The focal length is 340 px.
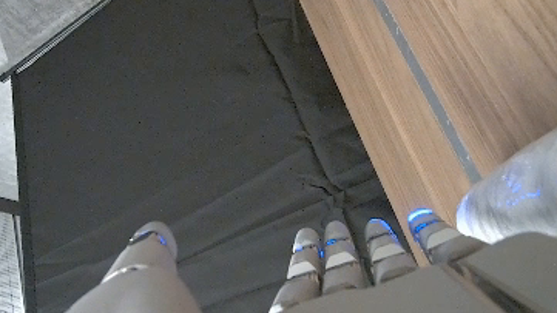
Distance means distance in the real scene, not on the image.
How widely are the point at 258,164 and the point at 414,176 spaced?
367mm

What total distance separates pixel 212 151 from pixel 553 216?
26.30 inches

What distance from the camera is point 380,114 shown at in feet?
1.434

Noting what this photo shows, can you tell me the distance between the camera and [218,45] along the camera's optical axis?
2.703 ft

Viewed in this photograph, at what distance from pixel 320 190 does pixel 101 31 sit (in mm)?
770

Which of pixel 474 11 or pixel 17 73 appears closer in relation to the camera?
pixel 474 11

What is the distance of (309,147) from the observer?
683mm

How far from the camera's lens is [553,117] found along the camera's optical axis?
18.3 cm

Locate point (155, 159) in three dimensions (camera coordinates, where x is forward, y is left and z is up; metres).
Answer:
(0.790, 0.294, -0.009)

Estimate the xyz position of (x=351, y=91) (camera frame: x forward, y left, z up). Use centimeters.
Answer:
(53.1, -10.4, 8.4)

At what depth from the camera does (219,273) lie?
66.6cm

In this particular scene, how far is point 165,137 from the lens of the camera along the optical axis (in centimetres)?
79.8

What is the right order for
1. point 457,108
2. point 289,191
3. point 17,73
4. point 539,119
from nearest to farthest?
point 539,119
point 457,108
point 289,191
point 17,73

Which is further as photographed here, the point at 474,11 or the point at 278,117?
the point at 278,117

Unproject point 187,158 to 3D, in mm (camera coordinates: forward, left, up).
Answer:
(763, 208, -5)

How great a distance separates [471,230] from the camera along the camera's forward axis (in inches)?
7.46

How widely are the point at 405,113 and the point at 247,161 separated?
0.406 meters

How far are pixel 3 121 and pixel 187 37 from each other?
884mm

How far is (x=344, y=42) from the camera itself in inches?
18.96

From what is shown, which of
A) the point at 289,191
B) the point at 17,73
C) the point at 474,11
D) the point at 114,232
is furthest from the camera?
the point at 17,73

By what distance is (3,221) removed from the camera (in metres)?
1.534

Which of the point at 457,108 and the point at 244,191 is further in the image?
the point at 244,191

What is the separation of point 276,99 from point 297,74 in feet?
0.199
